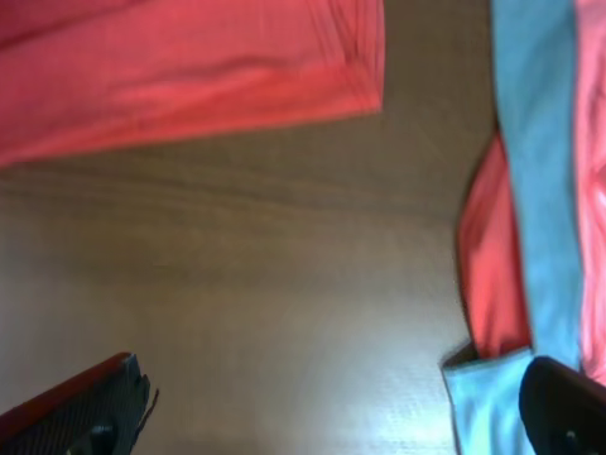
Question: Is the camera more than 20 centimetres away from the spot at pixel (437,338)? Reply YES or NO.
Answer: YES

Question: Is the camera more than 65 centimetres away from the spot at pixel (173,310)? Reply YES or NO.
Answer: NO

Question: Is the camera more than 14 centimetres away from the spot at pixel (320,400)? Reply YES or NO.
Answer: YES

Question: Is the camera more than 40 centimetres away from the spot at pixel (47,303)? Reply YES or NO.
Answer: NO

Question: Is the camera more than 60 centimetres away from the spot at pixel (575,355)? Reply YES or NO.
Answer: NO

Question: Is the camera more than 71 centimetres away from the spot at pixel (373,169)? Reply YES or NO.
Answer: NO

